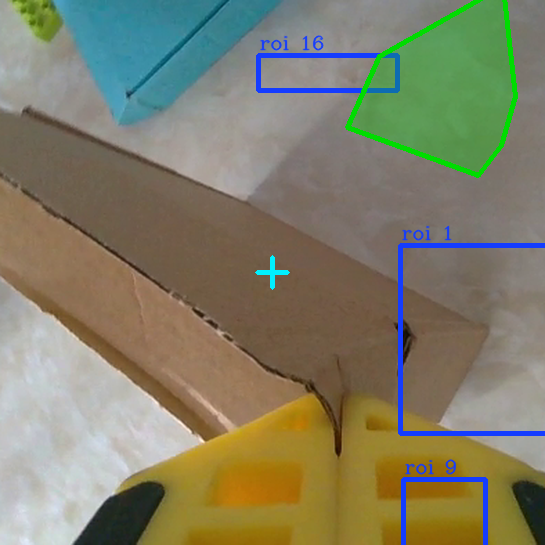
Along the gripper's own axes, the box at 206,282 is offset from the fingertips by 1.0 in left, 0.6 in up and 0.8 in forward.
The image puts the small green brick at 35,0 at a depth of 15.7 in.
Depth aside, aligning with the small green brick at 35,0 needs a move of 8.6 in left and 1.8 in up.
